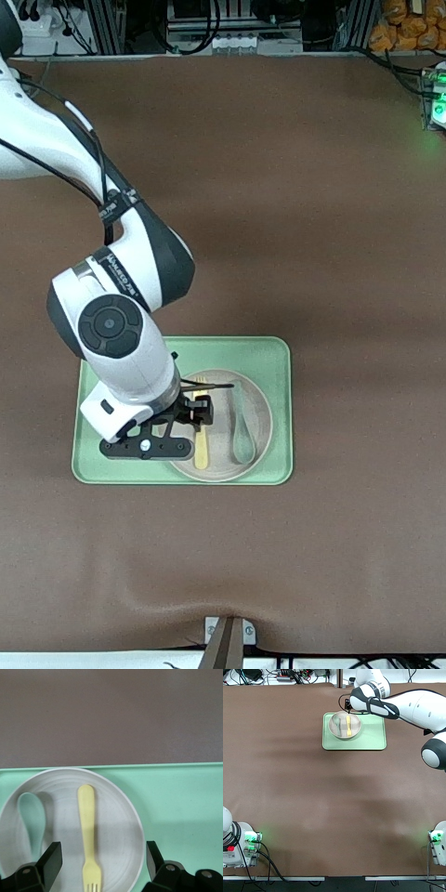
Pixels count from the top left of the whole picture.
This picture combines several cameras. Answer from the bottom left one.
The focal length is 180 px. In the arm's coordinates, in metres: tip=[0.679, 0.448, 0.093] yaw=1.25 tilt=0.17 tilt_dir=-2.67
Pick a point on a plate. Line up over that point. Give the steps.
Plate: at (120, 822)
Spot straight below the gripper: (114, 825)
Offset right in the image ≈ 0.007 m
Offset up in the image ≈ 0.003 m
Image right, in the arm's axes = (cos(yaw), sin(yaw)) = (cos(1.25), sin(1.25)) = (0.315, 0.949)
Image up, in the arm's axes = (-sin(yaw), cos(yaw)) = (-0.949, 0.315)
Move = offset right × image right + offset up × image up = 0.007 × (0.315, 0.949) + 0.003 × (-0.949, 0.315) = (-0.001, 0.008) m
Goal = tip + move = (0.679, 0.448) + (-0.001, 0.008) = (0.678, 0.456) m
Distance to move = √((-0.001)² + 0.008²) = 0.008 m
Lined up already (within 0.02 m)? 0.008 < 0.02, so yes
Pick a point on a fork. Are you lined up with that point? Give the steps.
Fork: at (87, 827)
Spot straight below the gripper: (114, 825)
Offset right in the image ≈ -0.037 m
Offset up in the image ≈ -0.003 m
Image right, in the arm's axes = (cos(yaw), sin(yaw)) = (cos(1.25), sin(1.25)) = (0.315, 0.949)
Image up, in the arm's axes = (-sin(yaw), cos(yaw)) = (-0.949, 0.315)
Move = offset right × image right + offset up × image up = -0.037 × (0.315, 0.949) + (-0.003) × (-0.949, 0.315) = (-0.009, -0.036) m
Goal = tip + move = (0.679, 0.448) + (-0.009, -0.036) = (0.670, 0.412) m
Distance to move = √((-0.009)² + (-0.036)²) = 0.037 m
Lined up (within 0.02 m)? 0.037 ≥ 0.02, so no
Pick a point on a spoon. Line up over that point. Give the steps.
Spoon: at (31, 820)
Spot straight below the gripper: (114, 825)
Offset right in the image ≈ -0.112 m
Offset up in the image ≈ 0.008 m
Image right, in the arm's axes = (cos(yaw), sin(yaw)) = (cos(1.25), sin(1.25)) = (0.315, 0.949)
Image up, in the arm's axes = (-sin(yaw), cos(yaw)) = (-0.949, 0.315)
Move = offset right × image right + offset up × image up = -0.112 × (0.315, 0.949) + 0.008 × (-0.949, 0.315) = (-0.043, -0.104) m
Goal = tip + move = (0.679, 0.448) + (-0.043, -0.104) = (0.636, 0.344) m
Distance to move = √((-0.043)² + (-0.104)²) = 0.113 m
Lined up already (within 0.02 m)? 0.113 ≥ 0.02, so no
